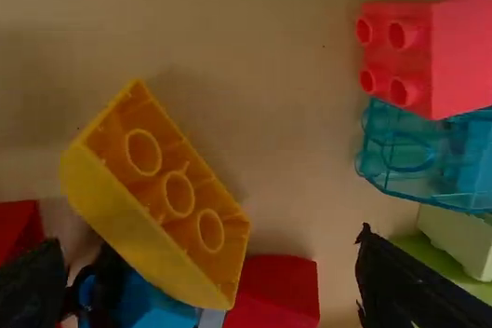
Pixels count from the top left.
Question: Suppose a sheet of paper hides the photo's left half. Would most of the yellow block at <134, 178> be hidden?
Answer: yes

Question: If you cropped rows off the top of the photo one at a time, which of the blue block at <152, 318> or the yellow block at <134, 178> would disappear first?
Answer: the yellow block

